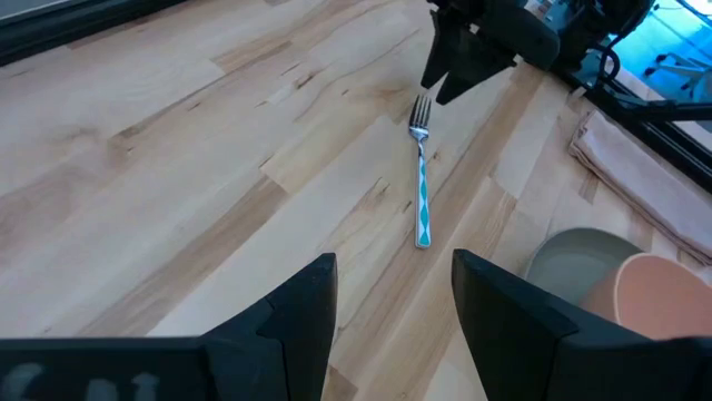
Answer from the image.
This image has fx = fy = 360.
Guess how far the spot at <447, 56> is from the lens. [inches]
15.3

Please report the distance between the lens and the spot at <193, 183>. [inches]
11.0

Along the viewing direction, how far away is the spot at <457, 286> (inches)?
4.0

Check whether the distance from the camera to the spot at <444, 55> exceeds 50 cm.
No

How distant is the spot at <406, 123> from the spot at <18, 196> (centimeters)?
33.1

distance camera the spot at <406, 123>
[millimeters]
397

